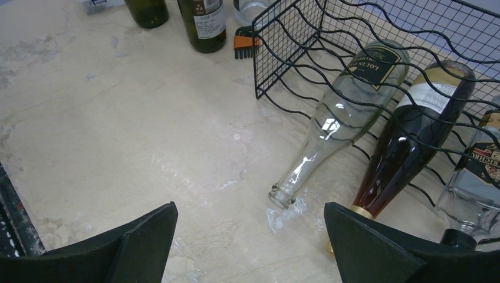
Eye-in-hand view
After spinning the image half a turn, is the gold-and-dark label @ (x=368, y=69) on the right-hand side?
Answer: no
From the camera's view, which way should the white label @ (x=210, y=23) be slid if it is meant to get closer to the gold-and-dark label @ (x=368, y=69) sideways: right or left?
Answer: right
